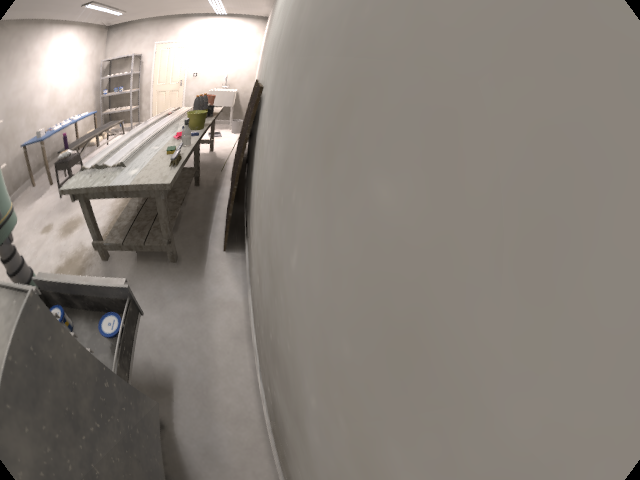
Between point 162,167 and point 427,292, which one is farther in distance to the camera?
point 162,167

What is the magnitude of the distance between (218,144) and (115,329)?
3683 millimetres

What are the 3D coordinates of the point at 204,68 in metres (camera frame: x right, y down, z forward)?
(-2.532, -3.760, 3.716)

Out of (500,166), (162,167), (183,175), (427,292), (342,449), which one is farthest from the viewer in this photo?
(183,175)

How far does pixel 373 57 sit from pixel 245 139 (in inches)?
50.69

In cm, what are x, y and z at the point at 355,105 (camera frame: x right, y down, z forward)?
(2.4, -9.3, 14.2)

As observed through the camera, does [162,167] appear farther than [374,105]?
Yes

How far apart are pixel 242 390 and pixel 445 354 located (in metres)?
1.240

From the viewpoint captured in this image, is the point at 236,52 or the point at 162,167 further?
the point at 236,52

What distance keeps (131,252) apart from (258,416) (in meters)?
1.508

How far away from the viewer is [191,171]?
213.3 cm

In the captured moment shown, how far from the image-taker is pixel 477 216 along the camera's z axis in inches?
2.55

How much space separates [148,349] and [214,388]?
44.8 cm

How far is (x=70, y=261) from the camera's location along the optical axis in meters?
1.119

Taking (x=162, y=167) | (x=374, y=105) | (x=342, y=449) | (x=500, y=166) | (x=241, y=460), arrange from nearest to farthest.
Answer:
(x=500, y=166), (x=374, y=105), (x=342, y=449), (x=241, y=460), (x=162, y=167)

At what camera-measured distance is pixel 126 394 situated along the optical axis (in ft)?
1.502

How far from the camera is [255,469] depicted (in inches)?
26.23

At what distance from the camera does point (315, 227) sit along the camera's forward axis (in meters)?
0.219

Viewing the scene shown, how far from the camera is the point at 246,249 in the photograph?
65.23 inches

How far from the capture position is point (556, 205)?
1.50 inches

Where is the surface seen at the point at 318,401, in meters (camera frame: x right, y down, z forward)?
(-0.002, 0.173, 0.209)

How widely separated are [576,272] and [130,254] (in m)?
2.070

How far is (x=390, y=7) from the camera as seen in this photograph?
0.089 m
